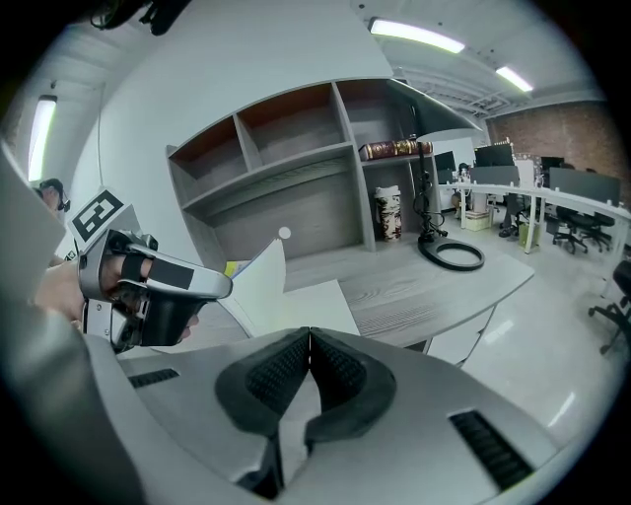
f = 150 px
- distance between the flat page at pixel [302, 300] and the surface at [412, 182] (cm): 58.8
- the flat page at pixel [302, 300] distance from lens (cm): 32.6
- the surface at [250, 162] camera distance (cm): 38.3
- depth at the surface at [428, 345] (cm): 16.8
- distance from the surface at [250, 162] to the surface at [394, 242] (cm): 53.5
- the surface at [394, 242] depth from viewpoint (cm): 48.3
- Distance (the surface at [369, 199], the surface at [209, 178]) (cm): 64.3
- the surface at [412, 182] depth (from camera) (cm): 48.7
